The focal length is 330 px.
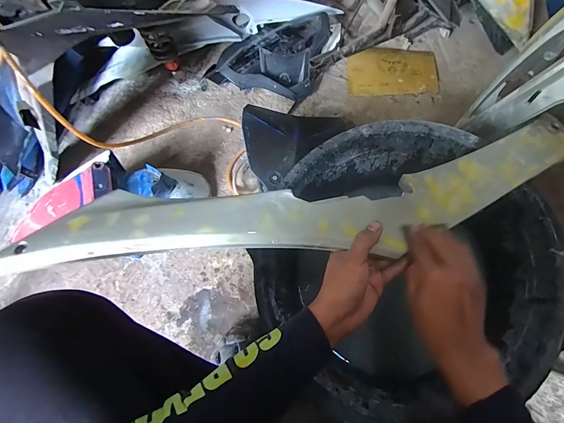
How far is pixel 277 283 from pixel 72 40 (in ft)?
1.645

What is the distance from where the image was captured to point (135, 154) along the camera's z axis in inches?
33.71

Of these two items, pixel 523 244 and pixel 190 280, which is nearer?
pixel 523 244

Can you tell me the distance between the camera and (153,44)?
0.797m

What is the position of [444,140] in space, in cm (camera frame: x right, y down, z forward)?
(27.6, -12.0, 53.0)

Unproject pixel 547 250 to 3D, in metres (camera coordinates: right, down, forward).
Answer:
(0.385, 0.057, 0.440)

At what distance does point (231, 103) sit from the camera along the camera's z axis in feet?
2.868

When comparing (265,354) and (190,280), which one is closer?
(265,354)

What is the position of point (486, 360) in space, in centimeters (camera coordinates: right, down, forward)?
(19.4, 14.1, 29.2)

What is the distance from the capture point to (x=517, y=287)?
0.488 meters

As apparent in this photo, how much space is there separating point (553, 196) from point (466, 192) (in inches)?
16.17

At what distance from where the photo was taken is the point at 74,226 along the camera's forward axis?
14.60 inches

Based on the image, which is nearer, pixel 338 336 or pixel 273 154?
pixel 338 336

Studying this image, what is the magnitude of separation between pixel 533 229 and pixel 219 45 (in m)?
0.875

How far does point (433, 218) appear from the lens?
0.409 meters

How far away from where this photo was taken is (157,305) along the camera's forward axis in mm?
717

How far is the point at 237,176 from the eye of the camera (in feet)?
2.603

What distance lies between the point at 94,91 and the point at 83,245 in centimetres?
72.8

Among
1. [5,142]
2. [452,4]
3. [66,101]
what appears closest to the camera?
[452,4]

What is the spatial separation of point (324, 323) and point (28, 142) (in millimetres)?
799

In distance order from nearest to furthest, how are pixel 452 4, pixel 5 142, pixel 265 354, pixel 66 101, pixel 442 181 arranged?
pixel 265 354 → pixel 442 181 → pixel 452 4 → pixel 5 142 → pixel 66 101

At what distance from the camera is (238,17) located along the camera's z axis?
85.9 cm

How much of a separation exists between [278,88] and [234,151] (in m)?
0.190
